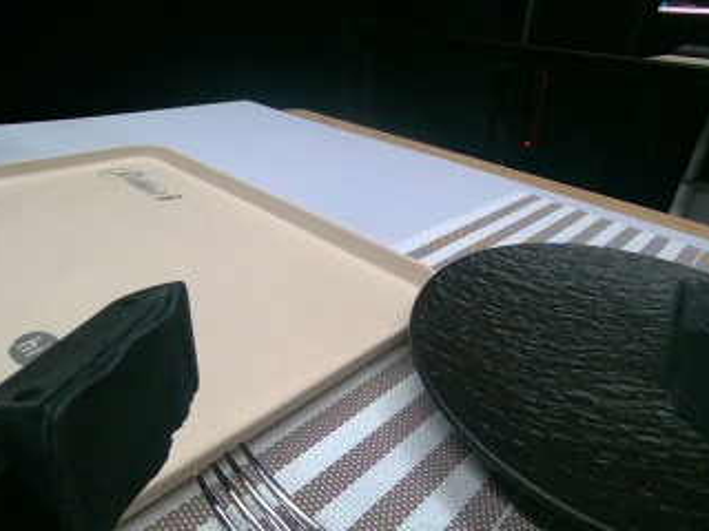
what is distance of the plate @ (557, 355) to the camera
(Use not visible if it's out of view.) 0.224 metres
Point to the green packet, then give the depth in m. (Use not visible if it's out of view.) not visible
